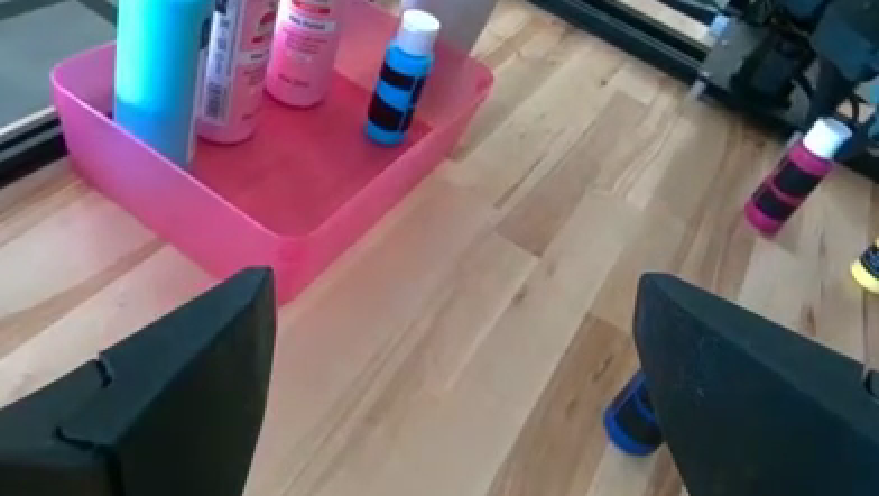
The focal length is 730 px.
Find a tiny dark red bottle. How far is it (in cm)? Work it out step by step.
Location: (806, 162)
Edge pixels: (753, 226), (840, 123)
Apparent span = sqrt((840 - 753)**2 + (226 - 123)**2) = 135 px
Real span ~ 10.5 cm
Depth = focal length * real span / apparent span = 730 * 10.5 / 135 = 56.8 cm
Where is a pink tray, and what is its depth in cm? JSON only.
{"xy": [279, 198], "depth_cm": 47.6}
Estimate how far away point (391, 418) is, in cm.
37.7
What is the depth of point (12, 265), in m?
0.384
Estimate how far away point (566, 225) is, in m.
0.535
